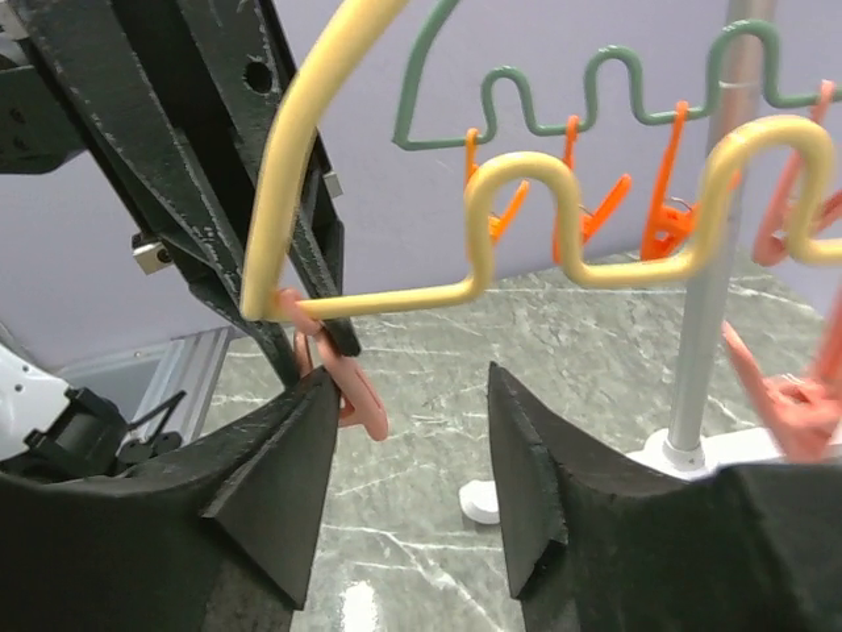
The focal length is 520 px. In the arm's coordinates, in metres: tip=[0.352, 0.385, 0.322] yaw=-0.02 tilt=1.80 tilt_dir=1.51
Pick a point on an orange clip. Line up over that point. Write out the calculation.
Orange clip: at (363, 408)
Spot straight below the gripper: below the picture
Gap right in the picture ≈ -0.018 m
Gap up in the picture ≈ 0.001 m
Picture right, in the arm's axes = (cos(yaw), sin(yaw)) = (cos(-0.02), sin(-0.02)) = (1.000, -0.020)
Picture up, in the arm's axes = (-sin(yaw), cos(yaw)) = (0.020, 1.000)
Move = gap right · picture right + gap up · picture up = -0.018 · (1.000, -0.020) + 0.001 · (0.020, 1.000) = (-0.018, 0.001) m
New position = tip + move = (0.352, 0.385) + (-0.018, 0.001) = (0.334, 0.386) m
Length of the move = √((-0.018)² + 0.001²) = 0.018 m
Lined up before the move (within 0.02 m)? 0.018 < 0.02, so yes
